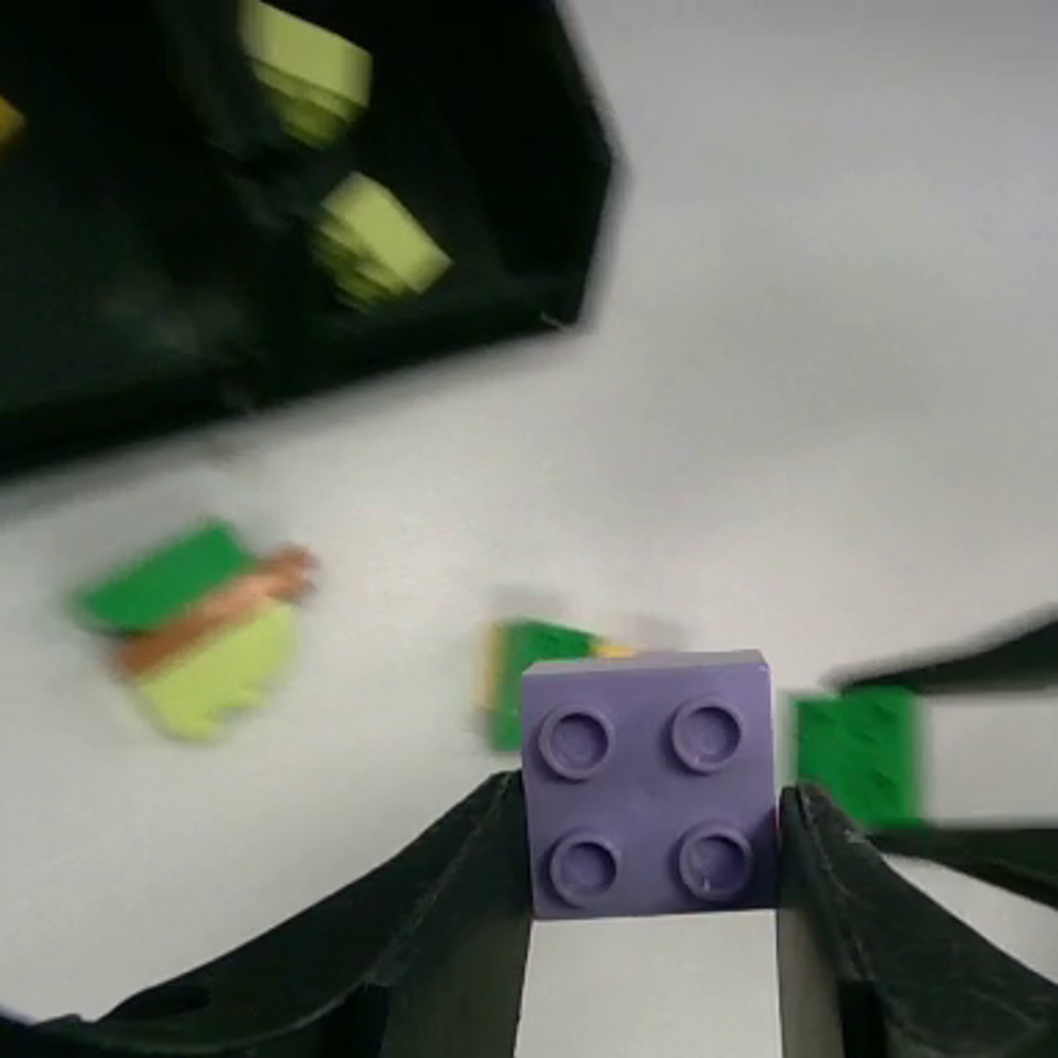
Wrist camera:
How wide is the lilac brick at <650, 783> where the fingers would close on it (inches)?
It measures about 1.3 inches.
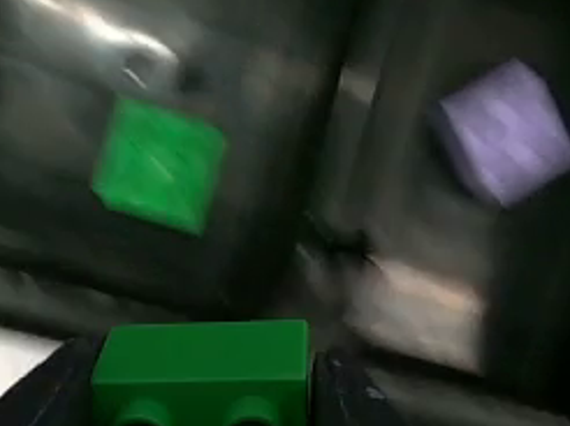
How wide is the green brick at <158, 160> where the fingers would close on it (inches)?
It measures about 1.4 inches.
